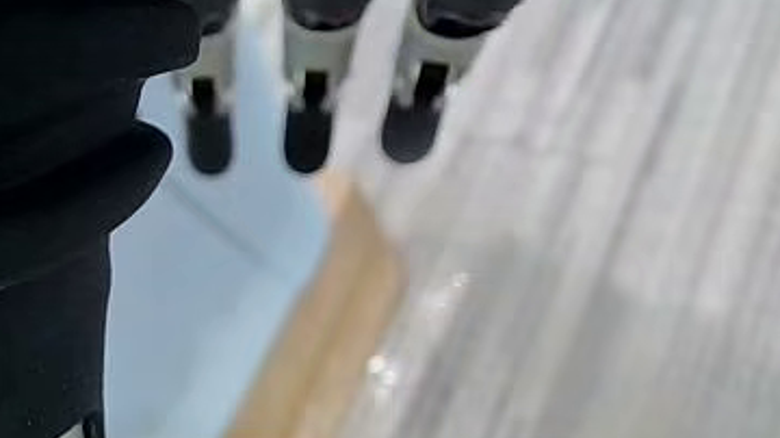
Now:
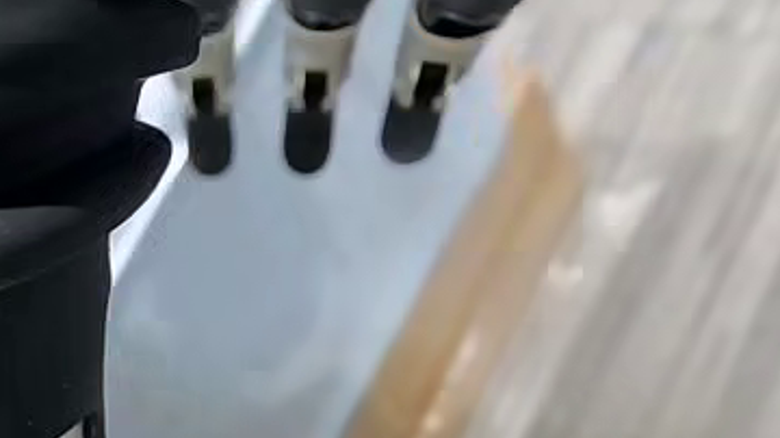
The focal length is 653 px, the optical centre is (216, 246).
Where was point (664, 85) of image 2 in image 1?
[473, 190]
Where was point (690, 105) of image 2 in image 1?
[494, 209]
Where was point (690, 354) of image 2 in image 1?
out of view
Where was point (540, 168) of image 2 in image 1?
[364, 264]
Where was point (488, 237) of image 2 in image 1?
[315, 331]
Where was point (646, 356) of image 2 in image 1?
out of view
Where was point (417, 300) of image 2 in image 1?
[241, 396]
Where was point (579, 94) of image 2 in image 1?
[405, 193]
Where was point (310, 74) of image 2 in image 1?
on the gripper
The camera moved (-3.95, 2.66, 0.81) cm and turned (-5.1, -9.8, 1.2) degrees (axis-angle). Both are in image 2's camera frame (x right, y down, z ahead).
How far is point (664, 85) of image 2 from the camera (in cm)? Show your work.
In image 1: (473, 190)
Lens distortion: small
Corrected for the turn = (473, 190) rotated by (5.1, 9.8, -1.2) degrees = (615, 116)
Shift in x = 615 - 664 = -49 px
Pixels from centre = 615 - 216 = 399 px
Depth = (focal length * move right - pixels from centre * move ahead) / shift = (653 * (-3.95) - 399 * 0.81) / (-49) = (-2579.35 - 323.19) / (-49) = -2902.54 / (-49) = 59.2 cm
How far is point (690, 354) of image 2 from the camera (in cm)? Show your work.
In image 1: out of view, so can't triangulate
Estimated depth ~ 50.7 cm
